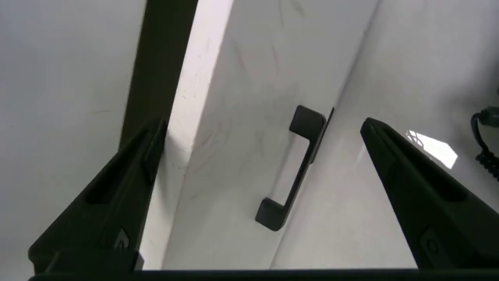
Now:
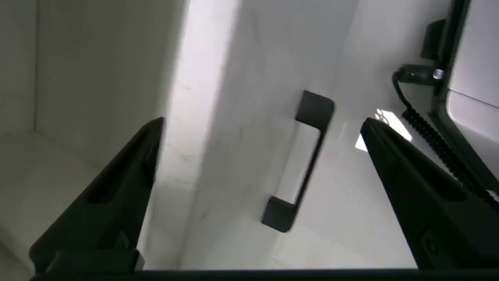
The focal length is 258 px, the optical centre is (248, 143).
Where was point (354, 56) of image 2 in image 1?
[415, 87]
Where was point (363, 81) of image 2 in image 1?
[424, 114]
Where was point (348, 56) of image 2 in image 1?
[409, 86]
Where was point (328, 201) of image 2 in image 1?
[374, 237]
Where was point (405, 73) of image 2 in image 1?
[491, 117]
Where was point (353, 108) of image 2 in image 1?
[410, 141]
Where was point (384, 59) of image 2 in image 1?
[451, 93]
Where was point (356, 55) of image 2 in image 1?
[418, 85]
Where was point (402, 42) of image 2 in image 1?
[474, 76]
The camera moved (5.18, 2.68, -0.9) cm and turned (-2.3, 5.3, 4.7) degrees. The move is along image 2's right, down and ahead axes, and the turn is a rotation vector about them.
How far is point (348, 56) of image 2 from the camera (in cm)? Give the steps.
Match in image 1: (409, 86)
Lens distortion: small
Corrected for the turn = (409, 86) rotated by (2.3, -5.3, -4.7) degrees = (374, 67)
Disparity in x = 374 - 348 = 26 px
Pixels from centre = 374 - 248 = 126 px
Depth = (focal length * move right - pixels from centre * move ahead) / disparity = (258 * 5.18 - 126 * (-0.9)) / 26 = (1336.44 - (-113.4)) / 26 = 1449.84 / 26 = 55.8 cm
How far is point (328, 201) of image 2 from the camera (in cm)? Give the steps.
Match in image 1: (374, 237)
Lens distortion: small
Corrected for the turn = (374, 237) rotated by (2.3, -5.3, -4.7) degrees = (351, 213)
Disparity in x = 351 - 328 = 23 px
Pixels from centre = 351 - 248 = 103 px
Depth = (focal length * move right - pixels from centre * move ahead) / disparity = (258 * 5.18 - 103 * (-0.9)) / 23 = (1336.44 - (-92.7)) / 23 = 1429.14 / 23 = 62.1 cm
